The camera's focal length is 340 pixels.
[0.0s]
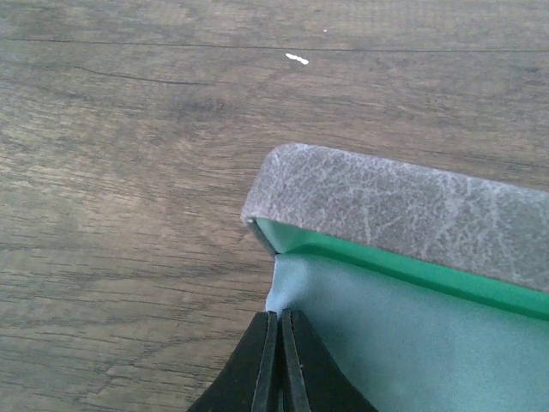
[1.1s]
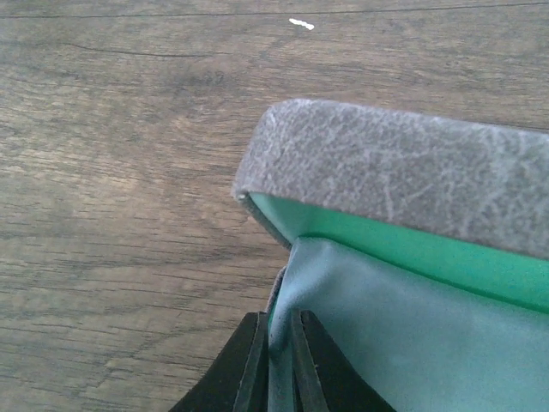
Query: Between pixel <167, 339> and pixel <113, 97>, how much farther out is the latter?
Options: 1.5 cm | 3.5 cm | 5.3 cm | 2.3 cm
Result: 5.3 cm
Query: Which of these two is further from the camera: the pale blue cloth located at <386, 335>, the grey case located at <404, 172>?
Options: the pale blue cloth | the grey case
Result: the pale blue cloth
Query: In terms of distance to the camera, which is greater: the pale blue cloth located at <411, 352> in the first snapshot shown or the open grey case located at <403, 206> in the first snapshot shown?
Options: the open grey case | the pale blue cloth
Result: the pale blue cloth
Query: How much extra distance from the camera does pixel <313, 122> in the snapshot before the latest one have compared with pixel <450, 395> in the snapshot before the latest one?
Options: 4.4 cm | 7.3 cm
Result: 7.3 cm
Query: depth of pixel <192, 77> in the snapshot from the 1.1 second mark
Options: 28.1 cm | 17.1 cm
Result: 17.1 cm
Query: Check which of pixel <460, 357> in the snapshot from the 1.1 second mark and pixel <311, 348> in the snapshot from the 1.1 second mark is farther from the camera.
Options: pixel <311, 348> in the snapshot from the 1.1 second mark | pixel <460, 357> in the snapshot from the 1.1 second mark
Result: pixel <460, 357> in the snapshot from the 1.1 second mark
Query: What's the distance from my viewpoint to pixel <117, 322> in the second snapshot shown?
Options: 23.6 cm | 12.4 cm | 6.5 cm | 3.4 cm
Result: 12.4 cm
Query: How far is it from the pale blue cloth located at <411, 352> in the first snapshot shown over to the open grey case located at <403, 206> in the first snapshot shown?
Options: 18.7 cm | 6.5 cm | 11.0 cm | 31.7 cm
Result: 6.5 cm
